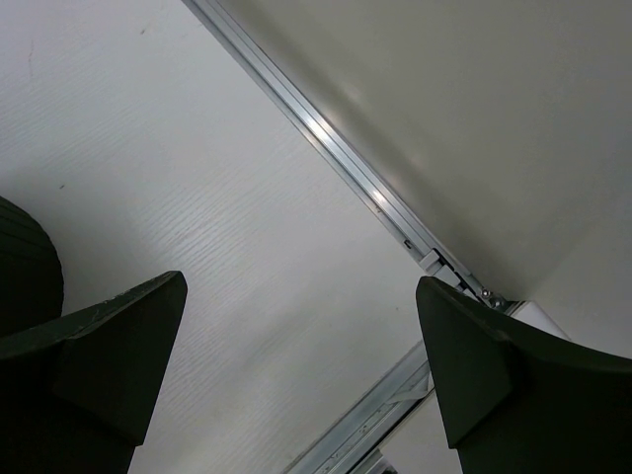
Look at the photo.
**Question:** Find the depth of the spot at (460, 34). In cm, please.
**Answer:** 36.2 cm

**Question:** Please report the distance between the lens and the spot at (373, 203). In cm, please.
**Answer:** 37.3 cm

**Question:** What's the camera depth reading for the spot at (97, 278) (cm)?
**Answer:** 31.3 cm

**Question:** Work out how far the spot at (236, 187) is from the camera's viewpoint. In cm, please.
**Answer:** 33.8 cm

